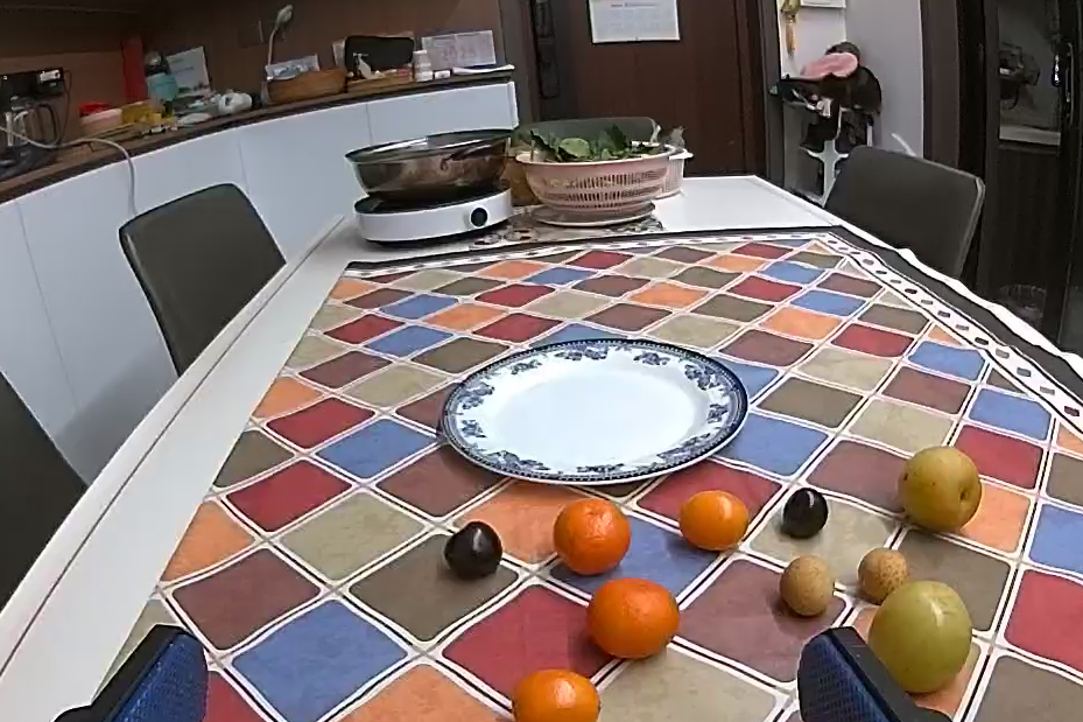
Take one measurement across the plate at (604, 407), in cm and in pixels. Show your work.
Physical size ≈ 21.8 cm
Edge pixels: (441, 430), (745, 393)
Size in pixels = √((745 - 441)² + (430 - 393)²) = 306 px
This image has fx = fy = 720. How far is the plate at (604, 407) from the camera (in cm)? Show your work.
Distance = focal length · physical size / size in pixels = 720 · 21.8 / 306 = 51.3 cm
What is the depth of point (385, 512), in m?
0.44
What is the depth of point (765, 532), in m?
0.38
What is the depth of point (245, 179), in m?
2.06
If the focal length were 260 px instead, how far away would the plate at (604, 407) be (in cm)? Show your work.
Distance = focal length · physical size / size in pixels = 260 · 21.8 / 306 = 18.5 cm
